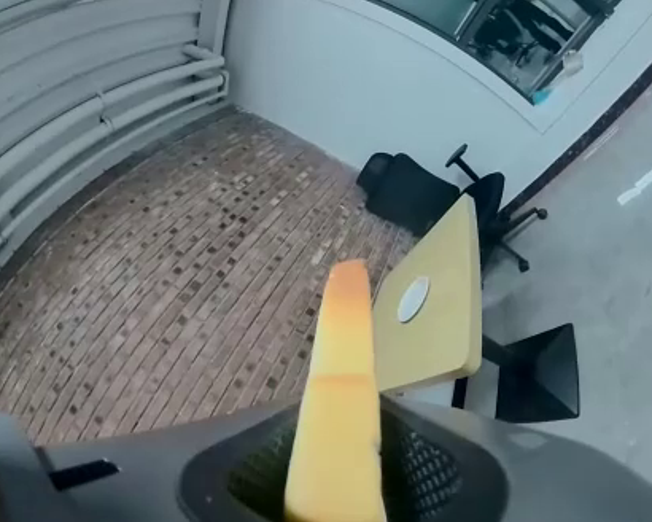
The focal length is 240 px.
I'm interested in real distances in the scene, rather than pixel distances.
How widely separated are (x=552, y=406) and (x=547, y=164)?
62.38 inches

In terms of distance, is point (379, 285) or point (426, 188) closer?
point (379, 285)

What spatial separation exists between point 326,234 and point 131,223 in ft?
3.77

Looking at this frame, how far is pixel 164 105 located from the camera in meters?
1.41

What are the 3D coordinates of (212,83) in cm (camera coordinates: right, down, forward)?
(-92.8, -144.2, 165.6)

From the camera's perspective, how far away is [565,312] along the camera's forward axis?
31.76 inches

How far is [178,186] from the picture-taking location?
1386mm

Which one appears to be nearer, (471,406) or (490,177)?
(471,406)

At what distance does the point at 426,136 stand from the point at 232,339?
181.1cm

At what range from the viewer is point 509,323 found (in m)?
1.11

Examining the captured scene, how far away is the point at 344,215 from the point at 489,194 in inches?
37.22

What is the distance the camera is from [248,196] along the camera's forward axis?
1503 mm

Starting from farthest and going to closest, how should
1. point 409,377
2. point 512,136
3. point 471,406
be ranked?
1. point 512,136
2. point 471,406
3. point 409,377

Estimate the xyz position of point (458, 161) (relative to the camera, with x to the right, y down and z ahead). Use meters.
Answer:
(0.879, -0.687, 1.440)

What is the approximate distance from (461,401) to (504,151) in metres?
1.68

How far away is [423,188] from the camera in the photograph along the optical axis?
167.8 cm

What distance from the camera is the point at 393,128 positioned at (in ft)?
5.48

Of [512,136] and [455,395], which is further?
[512,136]

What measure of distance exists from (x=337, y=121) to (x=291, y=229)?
1.05 meters

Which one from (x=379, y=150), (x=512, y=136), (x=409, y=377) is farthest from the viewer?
(x=379, y=150)

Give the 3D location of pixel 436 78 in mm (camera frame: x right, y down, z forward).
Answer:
(696, -1216, 1302)

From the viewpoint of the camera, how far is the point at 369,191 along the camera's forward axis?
1753 millimetres

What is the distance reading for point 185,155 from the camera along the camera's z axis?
1554mm
